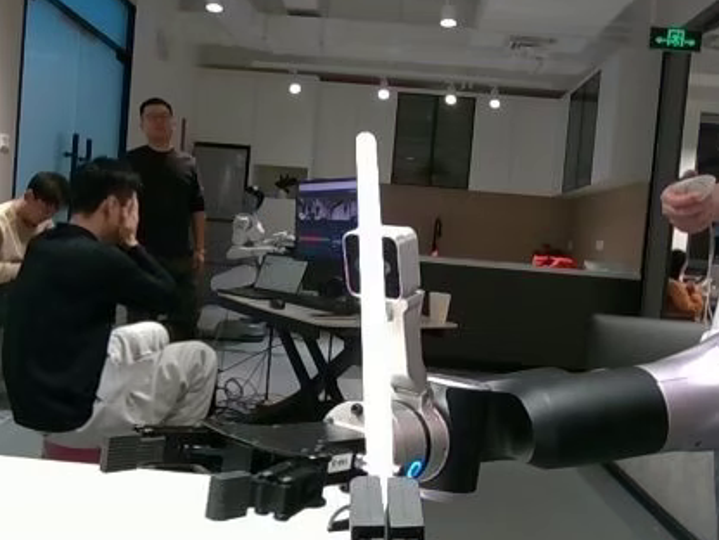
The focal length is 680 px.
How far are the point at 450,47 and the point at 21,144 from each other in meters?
3.872

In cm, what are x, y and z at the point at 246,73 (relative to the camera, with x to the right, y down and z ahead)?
(-99.4, -171.8, 599.1)

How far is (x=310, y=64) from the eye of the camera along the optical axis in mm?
6042

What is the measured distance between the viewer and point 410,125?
608.0cm

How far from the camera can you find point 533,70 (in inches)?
240.89

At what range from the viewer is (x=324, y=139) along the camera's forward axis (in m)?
6.044

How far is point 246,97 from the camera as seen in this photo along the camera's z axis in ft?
19.673

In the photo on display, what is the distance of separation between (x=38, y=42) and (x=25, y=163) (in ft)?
2.114

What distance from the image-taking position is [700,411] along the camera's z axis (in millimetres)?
462

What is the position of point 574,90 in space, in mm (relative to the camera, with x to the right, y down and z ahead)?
(1930, -1605, 6142)

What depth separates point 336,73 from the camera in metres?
6.046

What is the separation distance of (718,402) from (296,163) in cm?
571.5

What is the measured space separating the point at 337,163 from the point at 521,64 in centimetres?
186.1

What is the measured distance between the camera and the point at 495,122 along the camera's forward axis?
20.072ft

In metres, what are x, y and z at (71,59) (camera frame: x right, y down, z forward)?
(-1.652, -1.204, 3.897)

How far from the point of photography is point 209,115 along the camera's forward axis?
597.9 cm

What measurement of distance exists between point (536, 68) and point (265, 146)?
8.256 ft
